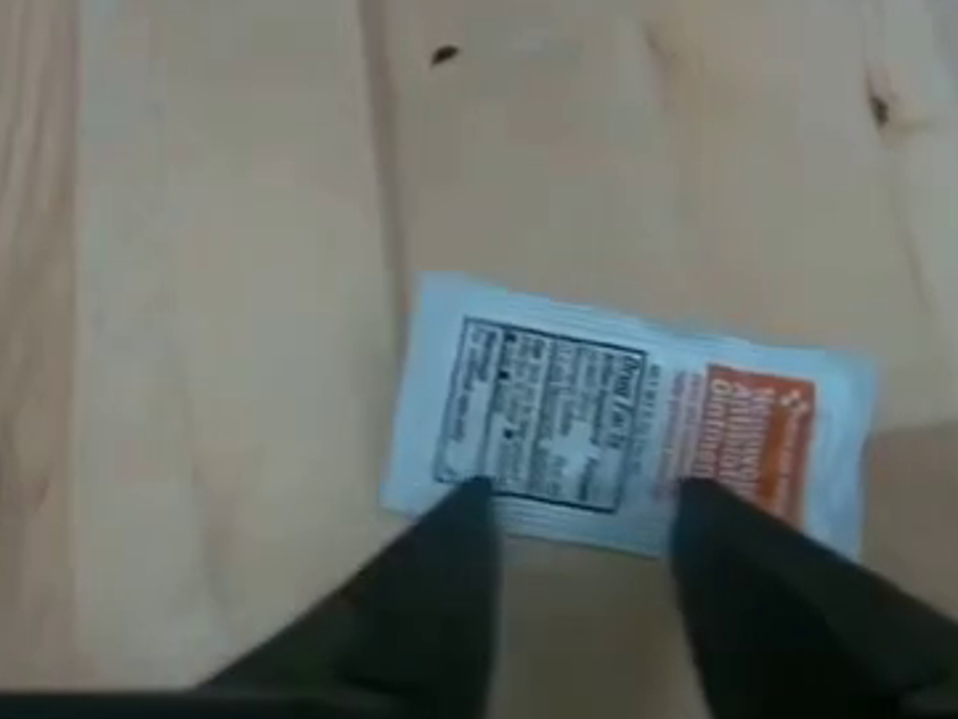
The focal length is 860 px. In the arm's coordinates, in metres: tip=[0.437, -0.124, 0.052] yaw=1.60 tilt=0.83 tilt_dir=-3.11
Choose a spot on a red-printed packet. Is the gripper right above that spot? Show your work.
Red-printed packet: pixel (587, 404)
Where the gripper would land: (592, 523)
Gap right in the image ≈ -0.002 m
Gap up in the image ≈ 0.011 m
Image right, in the arm's axes = (cos(yaw), sin(yaw)) = (cos(1.60), sin(1.60)) = (-0.029, 1.000)
Image up, in the arm's axes = (-sin(yaw), cos(yaw)) = (-1.000, -0.029)
Move = gap right × image right + gap up × image up = -0.002 × (-0.029, 1.000) + 0.011 × (-1.000, -0.029) = (-0.011, -0.002) m
Target = tip + move = (0.437, -0.124) + (-0.011, -0.002) = (0.426, -0.126) m
Length of the move = √((-0.011)² + (-0.002)²) = 0.011 m
Lined up (within 0.02 m)? 0.011 < 0.02, so yes
